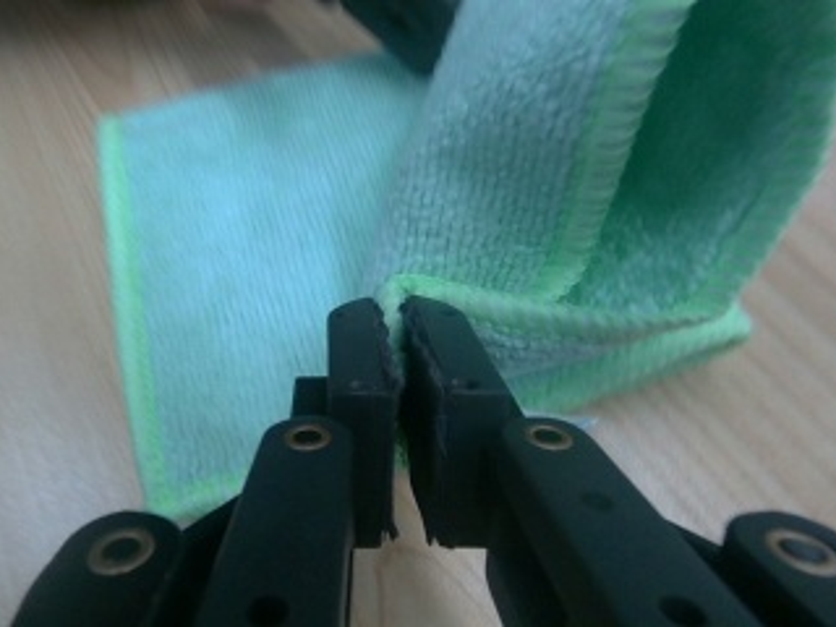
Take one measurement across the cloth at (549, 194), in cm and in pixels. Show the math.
Physical span ≈ 14.8 cm
Edges: (119, 318), (835, 113)
Span in the image = sqrt((835 - 119)^2 + (318 - 113)^2) = 745 px
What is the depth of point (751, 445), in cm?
12.1
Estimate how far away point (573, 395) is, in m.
0.110
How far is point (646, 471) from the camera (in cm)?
12.1
